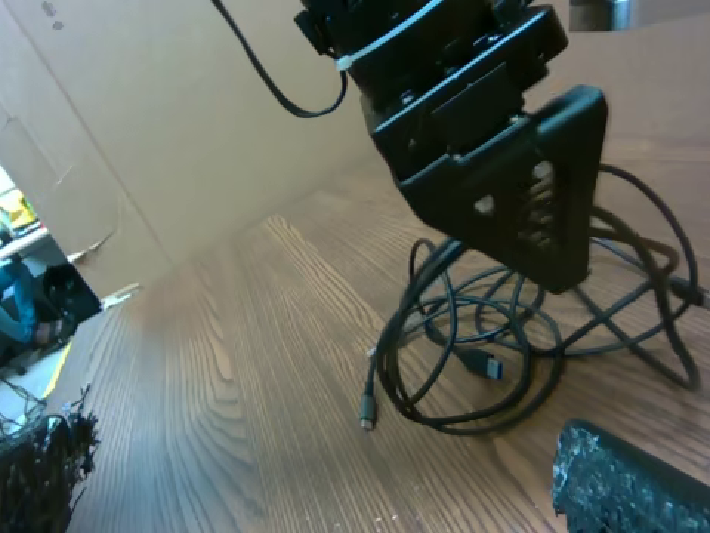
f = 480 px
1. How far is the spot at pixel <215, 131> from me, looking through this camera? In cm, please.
86.2cm
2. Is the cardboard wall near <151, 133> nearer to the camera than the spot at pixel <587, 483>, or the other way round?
The spot at pixel <587, 483>
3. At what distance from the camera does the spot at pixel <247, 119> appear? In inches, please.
34.6in
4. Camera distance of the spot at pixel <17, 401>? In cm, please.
273.6cm
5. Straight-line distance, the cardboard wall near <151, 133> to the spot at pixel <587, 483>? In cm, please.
87.8cm
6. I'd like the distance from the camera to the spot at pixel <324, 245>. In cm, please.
69.8cm
